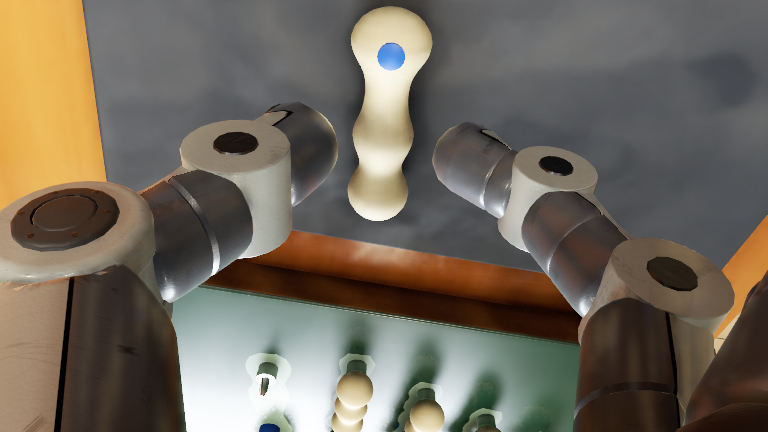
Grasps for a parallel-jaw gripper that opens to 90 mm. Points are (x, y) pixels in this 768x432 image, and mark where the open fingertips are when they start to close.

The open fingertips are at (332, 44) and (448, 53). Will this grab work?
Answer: Yes

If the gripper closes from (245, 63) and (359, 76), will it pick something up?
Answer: No

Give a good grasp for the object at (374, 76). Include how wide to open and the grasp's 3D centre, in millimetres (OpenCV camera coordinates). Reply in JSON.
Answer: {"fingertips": [[325, 109], [442, 116]], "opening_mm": 42, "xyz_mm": [0, -37, 189]}

